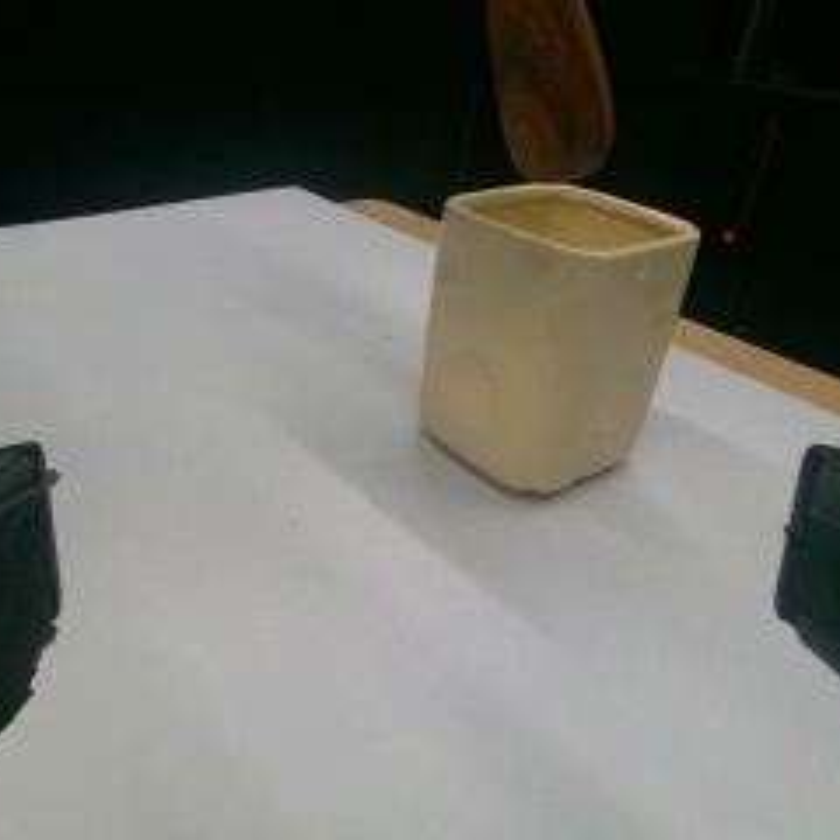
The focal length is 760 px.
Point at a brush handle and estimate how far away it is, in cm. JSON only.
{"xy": [551, 78], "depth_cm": 21.5}
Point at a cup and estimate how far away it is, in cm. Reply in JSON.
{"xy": [554, 334], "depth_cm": 27.8}
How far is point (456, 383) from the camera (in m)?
0.32
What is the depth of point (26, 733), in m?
0.21
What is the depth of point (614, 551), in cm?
29.8
